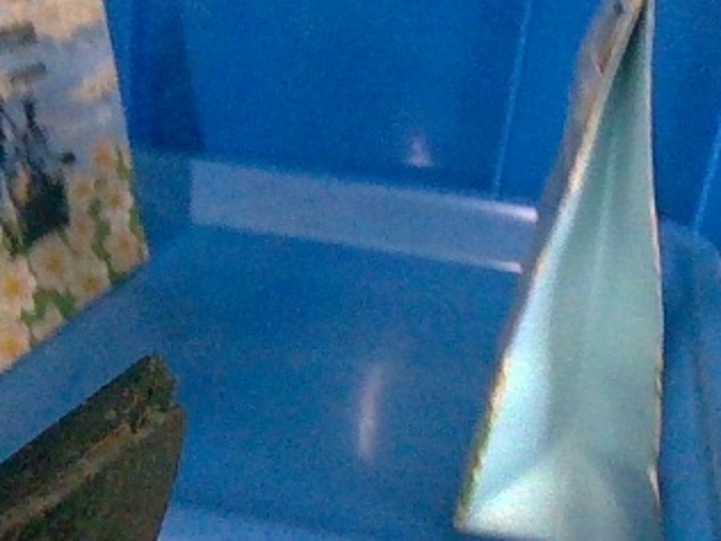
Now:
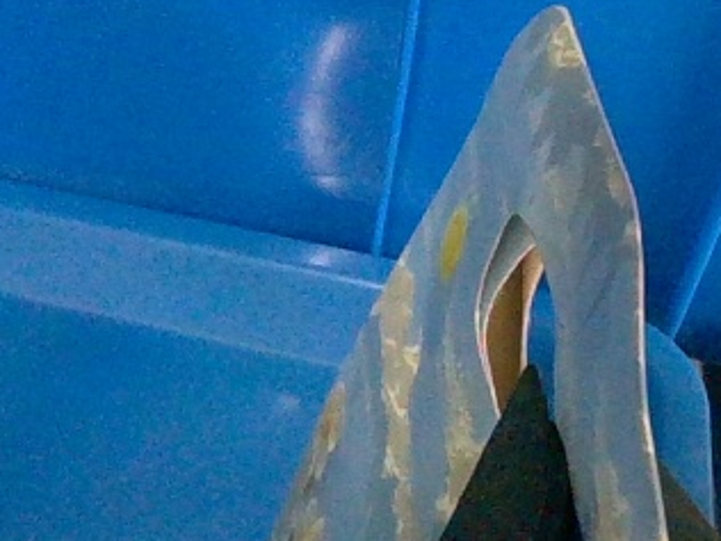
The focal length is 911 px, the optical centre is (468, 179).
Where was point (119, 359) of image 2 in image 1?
[333, 256]
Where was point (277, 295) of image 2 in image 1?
[433, 218]
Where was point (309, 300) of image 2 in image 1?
[454, 220]
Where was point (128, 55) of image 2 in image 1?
[347, 65]
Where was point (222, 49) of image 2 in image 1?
[406, 57]
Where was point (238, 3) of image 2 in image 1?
[419, 26]
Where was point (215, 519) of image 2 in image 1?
[414, 320]
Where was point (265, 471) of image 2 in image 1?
[440, 303]
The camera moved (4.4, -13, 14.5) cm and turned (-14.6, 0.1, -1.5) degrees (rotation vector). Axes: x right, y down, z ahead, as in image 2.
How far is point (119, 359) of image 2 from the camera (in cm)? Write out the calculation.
In image 1: (333, 256)
Lens distortion: small
Without the rotation = (333, 256) rotated by (14.6, -0.1, 1.5) degrees = (331, 19)
Shift in y = 19 - 359 = -340 px
Pixels from centre = 19 - 179 = -160 px
Depth = (focal length × move down - pixels from centre × move ahead) / shift = (911 × (-13) - (-160) × 14.5) / (-340) = (-11843 - (-2320)) / (-340) = -9523 / (-340) = 28.0 cm
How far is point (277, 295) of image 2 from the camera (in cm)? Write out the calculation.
In image 1: (433, 218)
Lens distortion: small
Without the rotation = (433, 218) rotated by (14.6, -0.1, 1.5) degrees = (433, -18)
Shift in y = -18 - 295 = -313 px
Pixels from centre = -18 - 179 = -197 px
Depth = (focal length × move down - pixels from centre × move ahead) / shift = (911 × (-13) - (-197) × 14.5) / (-313) = (-11843 - (-2856.5)) / (-313) = -8986.5 / (-313) = 28.7 cm
